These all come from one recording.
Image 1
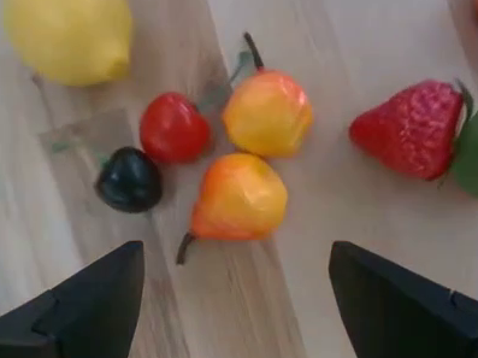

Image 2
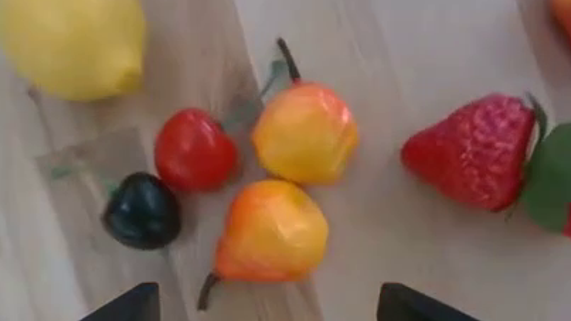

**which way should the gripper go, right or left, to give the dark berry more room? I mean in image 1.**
right

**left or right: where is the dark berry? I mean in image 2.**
left

